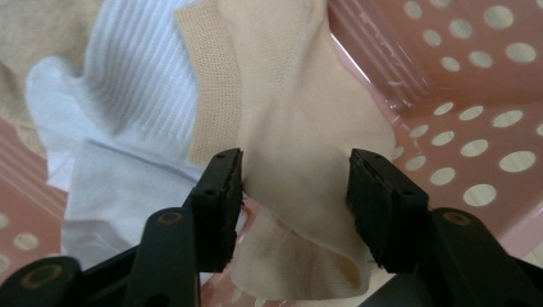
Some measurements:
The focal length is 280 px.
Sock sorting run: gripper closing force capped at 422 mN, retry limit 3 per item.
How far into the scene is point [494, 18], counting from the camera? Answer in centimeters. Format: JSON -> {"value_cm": 9.2}
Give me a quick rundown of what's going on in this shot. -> A two-finger gripper is positioned around a beige sock in a pinkish basket with round holes. White ribbed fabric that looks like a sock lies next to it, with another tan piece of fabric in the upper left corner.
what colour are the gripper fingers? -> The gripper fingers are black.
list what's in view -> Socks, a perforated basket, gripper fingers
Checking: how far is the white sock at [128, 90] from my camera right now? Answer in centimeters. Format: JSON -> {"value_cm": 10.8}
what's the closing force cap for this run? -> The closing force is capped at 422 mN.
